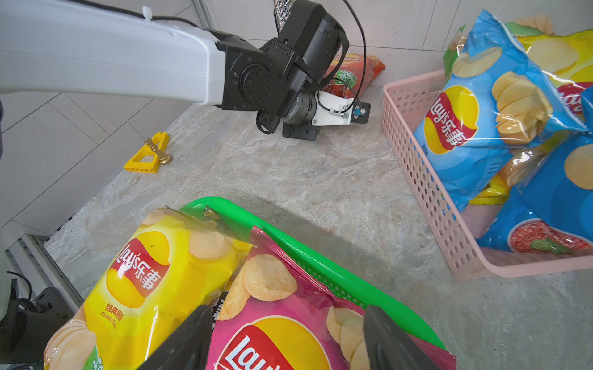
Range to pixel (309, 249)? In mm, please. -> I'd estimate 251 mm.
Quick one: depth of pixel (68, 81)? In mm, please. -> Roughly 157 mm.
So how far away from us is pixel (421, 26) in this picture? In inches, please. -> Maybe 16.2 in.
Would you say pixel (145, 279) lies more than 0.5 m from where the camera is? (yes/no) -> No
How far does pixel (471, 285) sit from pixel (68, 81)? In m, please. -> I get 0.471 m.
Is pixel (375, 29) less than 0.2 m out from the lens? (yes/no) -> No
